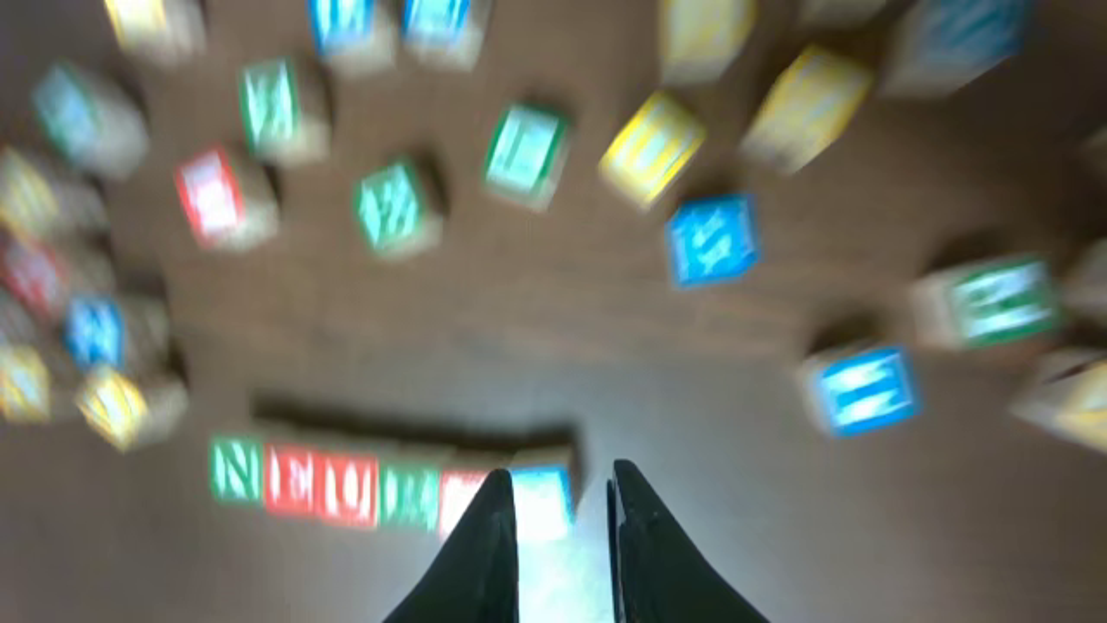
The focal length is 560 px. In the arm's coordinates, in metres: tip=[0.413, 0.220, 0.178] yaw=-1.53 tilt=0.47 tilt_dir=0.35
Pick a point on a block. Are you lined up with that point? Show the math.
Block: at (817, 96)
Spot straight below the gripper: (607, 385)
Error right in the image: about 0.088 m
Error up in the image: about 0.128 m
Image right, in the arm's axes = (cos(yaw), sin(yaw)) = (cos(-1.53), sin(-1.53)) = (0.041, -0.999)
Image up, in the arm's axes = (-sin(yaw), cos(yaw)) = (0.999, 0.041)
Move = error right * image right + error up * image up = 0.088 * (0.041, -0.999) + 0.128 * (0.999, 0.041) = (0.131, -0.083) m
New position = tip + move = (0.413, 0.220) + (0.131, -0.083) = (0.544, 0.137) m
Length of the move = sqrt(0.131^2 + (-0.083)^2) = 0.155 m
Lined up (within 0.02 m)? 0.155 >= 0.02, so no
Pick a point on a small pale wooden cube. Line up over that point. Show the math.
Small pale wooden cube: at (90, 115)
Spot straight below the gripper: (607, 385)
Error right in the image: about -0.267 m
Error up in the image: about 0.137 m
Image right, in the arm's axes = (cos(yaw), sin(yaw)) = (cos(-1.53), sin(-1.53)) = (0.041, -0.999)
Image up, in the arm's axes = (-sin(yaw), cos(yaw)) = (0.999, 0.041)
Move = error right * image right + error up * image up = -0.267 * (0.041, -0.999) + 0.137 * (0.999, 0.041) = (0.126, 0.272) m
New position = tip + move = (0.413, 0.220) + (0.126, 0.272) = (0.539, 0.492) m
Length of the move = sqrt(0.126^2 + 0.272^2) = 0.300 m
Lined up before the move (within 0.02 m)? 0.300 >= 0.02, so no
